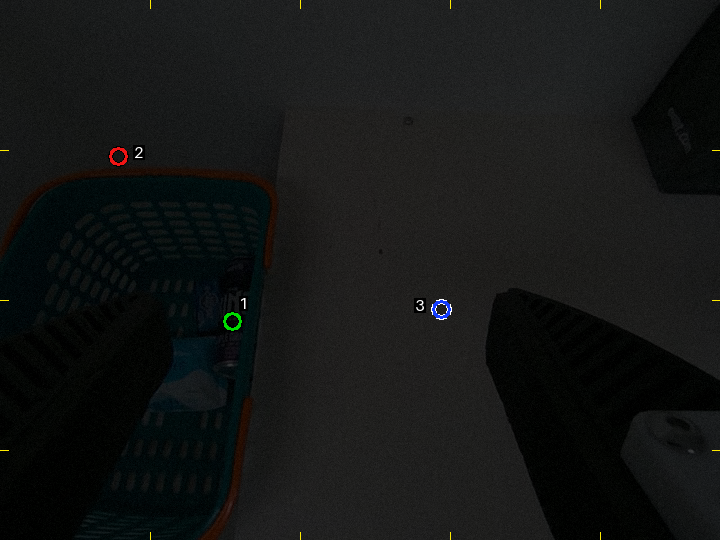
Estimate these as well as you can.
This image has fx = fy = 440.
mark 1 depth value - 21.5 inches
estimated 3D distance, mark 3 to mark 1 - 10.2 inches
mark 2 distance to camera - 26.9 inches
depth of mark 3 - 18.6 inches
